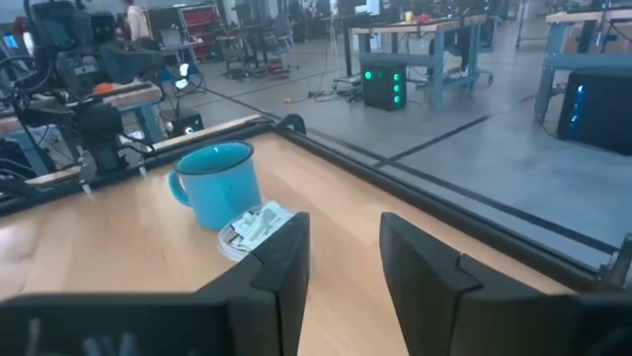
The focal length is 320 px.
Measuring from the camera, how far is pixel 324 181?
0.537 meters

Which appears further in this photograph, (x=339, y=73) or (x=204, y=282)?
(x=339, y=73)

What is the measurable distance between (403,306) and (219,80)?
5.685 metres

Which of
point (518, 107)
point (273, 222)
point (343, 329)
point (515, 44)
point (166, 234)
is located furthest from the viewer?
point (515, 44)

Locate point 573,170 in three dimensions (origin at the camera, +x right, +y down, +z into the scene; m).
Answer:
(1.675, -0.046, 2.049)

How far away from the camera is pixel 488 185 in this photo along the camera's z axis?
2.060 meters

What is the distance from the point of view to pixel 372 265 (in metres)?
0.350

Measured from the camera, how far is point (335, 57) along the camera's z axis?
200.53 inches

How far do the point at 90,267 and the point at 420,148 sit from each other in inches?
103.37

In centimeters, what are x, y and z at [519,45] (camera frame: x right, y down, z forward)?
(310.9, -198.4, 479.0)

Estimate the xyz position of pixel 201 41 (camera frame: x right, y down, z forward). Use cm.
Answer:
(-174.2, -212.9, 498.0)

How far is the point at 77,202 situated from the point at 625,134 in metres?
2.941

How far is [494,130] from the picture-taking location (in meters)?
2.835

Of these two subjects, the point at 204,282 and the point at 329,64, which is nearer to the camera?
the point at 204,282

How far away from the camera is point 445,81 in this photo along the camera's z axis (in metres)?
3.690

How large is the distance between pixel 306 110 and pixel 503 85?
2.458 metres

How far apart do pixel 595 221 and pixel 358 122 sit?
2.369m

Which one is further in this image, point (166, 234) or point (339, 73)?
point (339, 73)

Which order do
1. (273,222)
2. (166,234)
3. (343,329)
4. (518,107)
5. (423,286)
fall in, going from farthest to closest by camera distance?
(518,107), (166,234), (273,222), (343,329), (423,286)

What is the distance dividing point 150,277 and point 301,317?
366mm

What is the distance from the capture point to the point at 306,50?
5469 mm

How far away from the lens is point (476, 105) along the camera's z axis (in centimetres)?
347.8

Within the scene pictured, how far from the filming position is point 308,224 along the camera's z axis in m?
0.098
